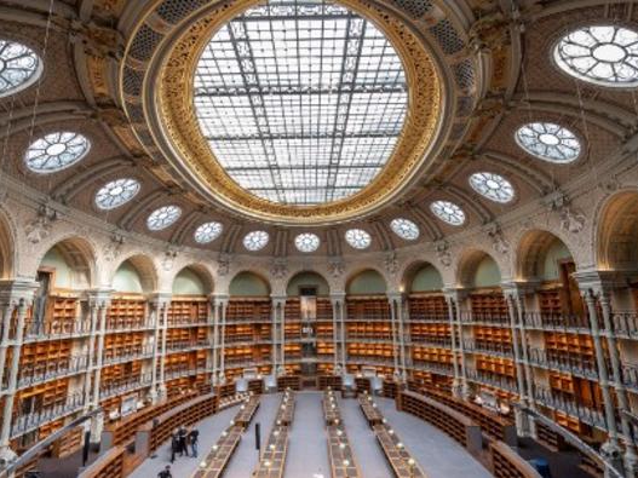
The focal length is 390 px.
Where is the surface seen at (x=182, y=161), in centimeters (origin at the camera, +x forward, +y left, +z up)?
(1427, 506, 286)

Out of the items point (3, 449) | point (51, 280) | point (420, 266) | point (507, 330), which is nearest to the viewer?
point (3, 449)

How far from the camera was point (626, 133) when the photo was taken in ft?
34.7

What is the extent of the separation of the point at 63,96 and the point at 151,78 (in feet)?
7.57

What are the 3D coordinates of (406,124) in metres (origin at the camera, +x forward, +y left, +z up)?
(13.78, -3.03, 4.02)

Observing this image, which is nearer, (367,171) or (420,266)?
(367,171)

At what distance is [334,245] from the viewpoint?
1061 inches

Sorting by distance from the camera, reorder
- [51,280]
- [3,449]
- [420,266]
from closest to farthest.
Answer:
[3,449] → [51,280] → [420,266]

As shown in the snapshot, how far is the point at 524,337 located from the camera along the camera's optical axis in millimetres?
17916

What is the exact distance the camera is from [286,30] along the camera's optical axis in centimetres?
1053

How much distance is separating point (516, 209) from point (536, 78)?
815 cm

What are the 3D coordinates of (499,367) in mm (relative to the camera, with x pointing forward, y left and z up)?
(20497, -9277, -6618)

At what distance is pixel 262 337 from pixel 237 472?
1411 cm

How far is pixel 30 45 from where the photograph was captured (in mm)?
7828

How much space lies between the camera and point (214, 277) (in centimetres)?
2516

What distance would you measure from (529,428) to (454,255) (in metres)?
8.89

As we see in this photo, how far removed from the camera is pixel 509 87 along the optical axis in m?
10.2

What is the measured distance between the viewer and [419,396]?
20.9 m

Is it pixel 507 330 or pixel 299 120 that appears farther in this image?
pixel 507 330

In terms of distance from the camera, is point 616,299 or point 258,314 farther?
point 258,314

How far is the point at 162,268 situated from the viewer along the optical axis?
845 inches

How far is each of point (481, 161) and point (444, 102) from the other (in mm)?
4499

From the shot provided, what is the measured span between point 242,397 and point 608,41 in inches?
937
